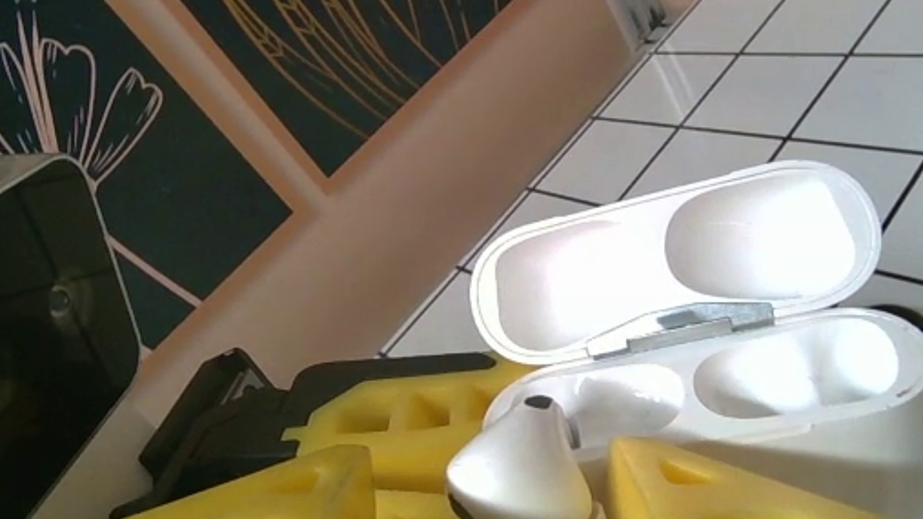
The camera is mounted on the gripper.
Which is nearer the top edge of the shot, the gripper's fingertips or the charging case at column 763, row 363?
the charging case at column 763, row 363
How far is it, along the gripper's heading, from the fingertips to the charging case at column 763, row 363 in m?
0.013
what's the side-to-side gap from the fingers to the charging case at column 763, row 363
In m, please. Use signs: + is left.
-0.039
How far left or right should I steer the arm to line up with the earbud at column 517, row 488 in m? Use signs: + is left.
-0.003
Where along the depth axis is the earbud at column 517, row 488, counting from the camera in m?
0.083
